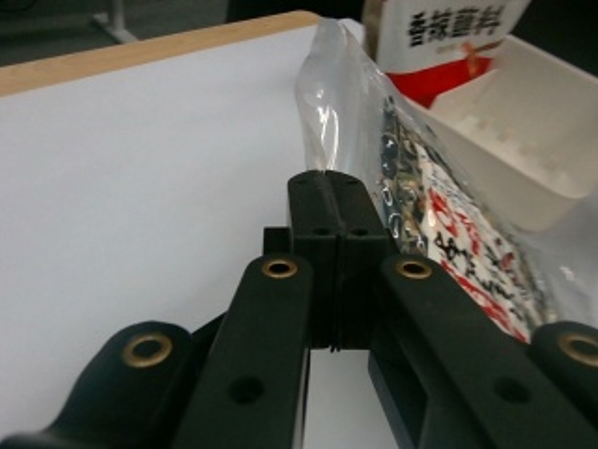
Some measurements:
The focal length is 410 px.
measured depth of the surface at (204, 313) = 22.8 cm.
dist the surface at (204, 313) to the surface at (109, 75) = 25.4 cm.
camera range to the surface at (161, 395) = 5.2 cm.
